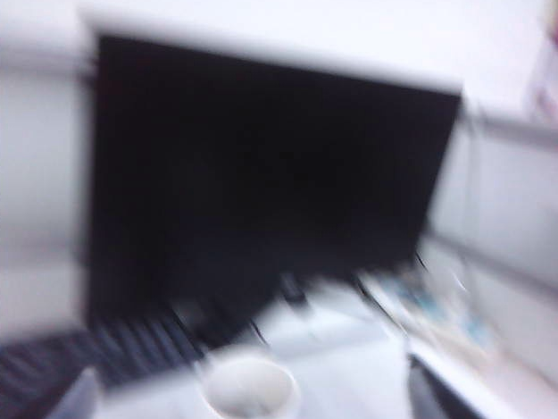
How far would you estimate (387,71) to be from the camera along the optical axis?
78.6cm

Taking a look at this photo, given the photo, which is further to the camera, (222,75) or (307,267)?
(307,267)

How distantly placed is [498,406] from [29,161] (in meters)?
0.70

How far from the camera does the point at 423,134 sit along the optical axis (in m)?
0.62

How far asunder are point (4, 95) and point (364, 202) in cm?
49.4

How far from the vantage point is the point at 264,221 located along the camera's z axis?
52.6cm

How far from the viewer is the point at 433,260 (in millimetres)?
919

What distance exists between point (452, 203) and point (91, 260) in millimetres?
733

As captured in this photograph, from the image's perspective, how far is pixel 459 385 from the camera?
0.57 meters

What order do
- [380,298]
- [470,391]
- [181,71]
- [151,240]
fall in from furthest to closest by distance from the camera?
1. [380,298]
2. [470,391]
3. [151,240]
4. [181,71]

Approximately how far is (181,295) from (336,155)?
0.887 feet

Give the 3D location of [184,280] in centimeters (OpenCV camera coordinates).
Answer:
(-11.6, 8.6, 49.8)

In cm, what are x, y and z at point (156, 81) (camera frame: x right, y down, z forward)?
(-11.8, -12.4, 39.6)

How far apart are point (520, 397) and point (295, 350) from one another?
400 millimetres

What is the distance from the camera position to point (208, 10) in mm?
579

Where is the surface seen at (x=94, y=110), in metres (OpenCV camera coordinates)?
(-0.170, -0.091, 0.378)

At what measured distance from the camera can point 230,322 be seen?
1.860 feet

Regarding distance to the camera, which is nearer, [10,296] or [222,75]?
[222,75]

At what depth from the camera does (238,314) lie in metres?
0.59

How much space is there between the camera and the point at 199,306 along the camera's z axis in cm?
59.0

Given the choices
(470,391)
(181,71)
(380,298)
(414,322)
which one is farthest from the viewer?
(380,298)

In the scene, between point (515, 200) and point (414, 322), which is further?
point (515, 200)

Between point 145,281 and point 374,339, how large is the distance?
0.36m
